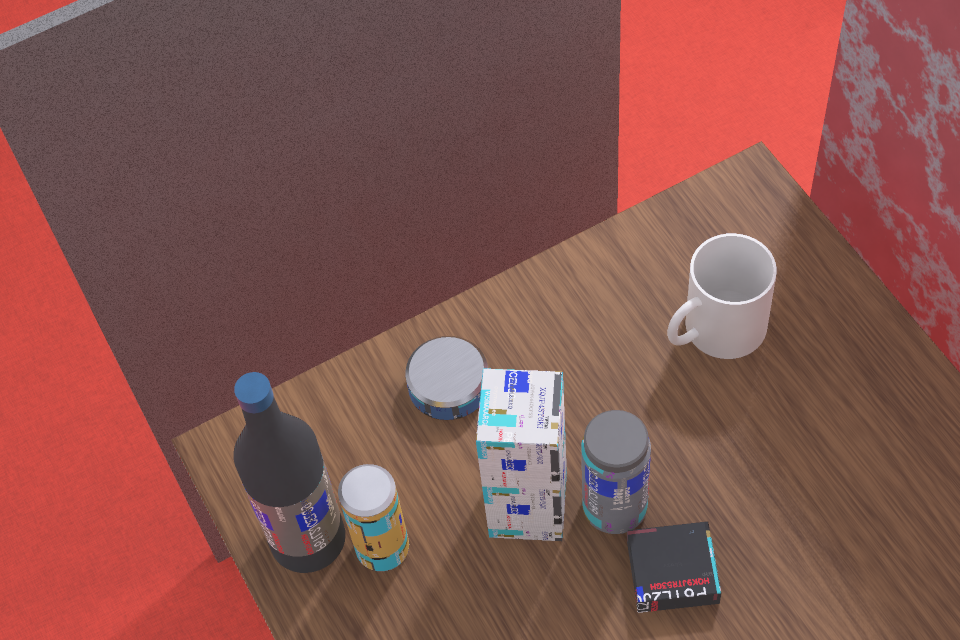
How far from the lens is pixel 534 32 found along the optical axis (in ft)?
6.545

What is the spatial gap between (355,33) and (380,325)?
0.594 metres

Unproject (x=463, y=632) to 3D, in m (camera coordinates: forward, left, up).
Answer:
(1.539, 0.016, -0.297)

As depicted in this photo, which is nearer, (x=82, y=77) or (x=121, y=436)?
(x=82, y=77)

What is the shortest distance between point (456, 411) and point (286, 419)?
0.276 metres

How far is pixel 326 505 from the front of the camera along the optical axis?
4.935 ft

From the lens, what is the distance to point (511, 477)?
1471 mm

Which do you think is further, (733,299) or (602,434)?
(733,299)

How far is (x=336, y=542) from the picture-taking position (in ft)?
5.147

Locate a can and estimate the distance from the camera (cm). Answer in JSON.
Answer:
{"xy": [374, 517], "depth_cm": 147.1}

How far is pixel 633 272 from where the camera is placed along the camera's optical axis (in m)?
1.743

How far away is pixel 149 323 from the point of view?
80.39 inches

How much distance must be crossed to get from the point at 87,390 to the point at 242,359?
0.694 metres

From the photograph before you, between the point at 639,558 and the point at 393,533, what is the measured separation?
235mm

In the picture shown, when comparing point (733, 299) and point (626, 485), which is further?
point (733, 299)

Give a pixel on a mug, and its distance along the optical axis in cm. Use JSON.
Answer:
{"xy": [730, 281], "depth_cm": 170.3}

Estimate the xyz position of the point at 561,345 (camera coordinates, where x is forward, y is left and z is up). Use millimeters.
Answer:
(1700, -86, -27)

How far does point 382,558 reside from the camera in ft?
5.077

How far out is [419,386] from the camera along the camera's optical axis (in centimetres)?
164.5
